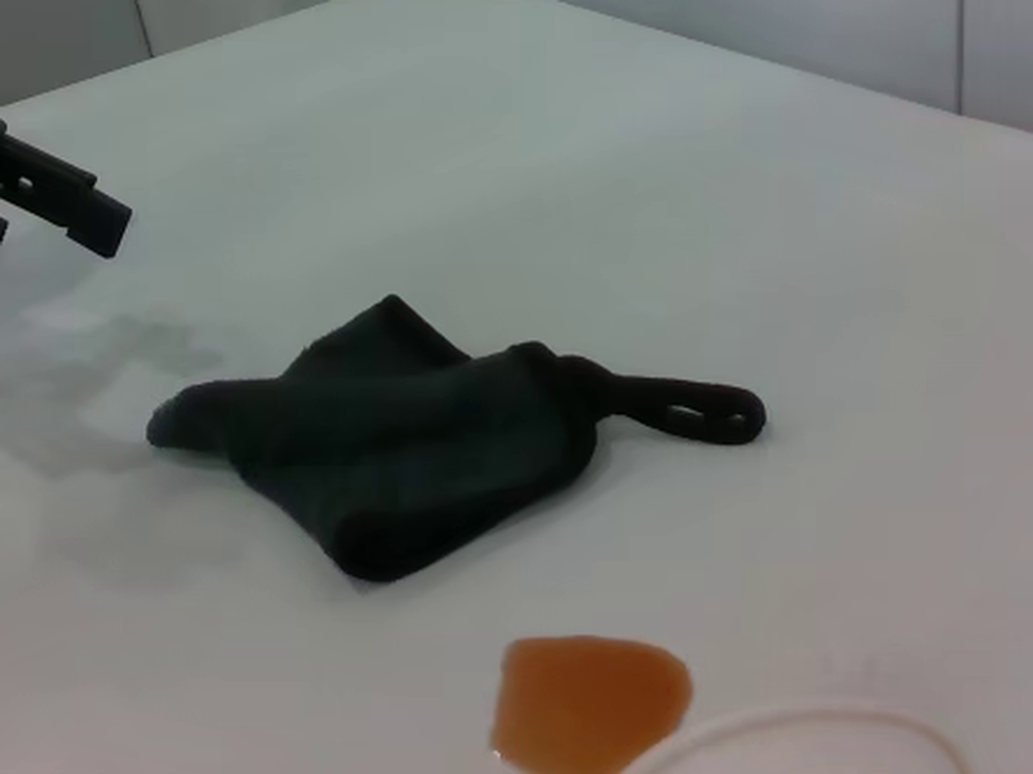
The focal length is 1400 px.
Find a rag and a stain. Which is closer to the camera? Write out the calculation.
Rag: at (406, 439), depth ≈ 41.8 cm
Stain: at (591, 696), depth ≈ 33.3 cm
Comparison: 33.3 < 41.8
Closer to the camera: stain
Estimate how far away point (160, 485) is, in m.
0.439
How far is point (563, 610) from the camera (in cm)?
36.1
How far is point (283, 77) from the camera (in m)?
0.779
